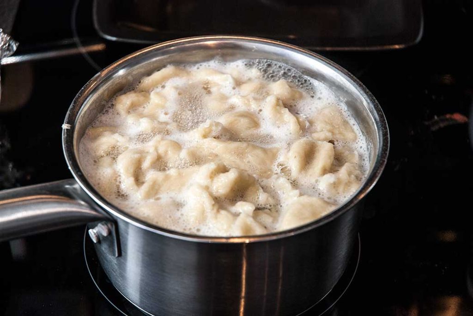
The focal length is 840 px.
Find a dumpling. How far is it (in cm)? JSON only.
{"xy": [239, 155], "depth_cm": 48.9}
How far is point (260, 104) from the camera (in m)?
0.530
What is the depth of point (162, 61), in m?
0.548
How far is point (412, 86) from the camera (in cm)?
64.3
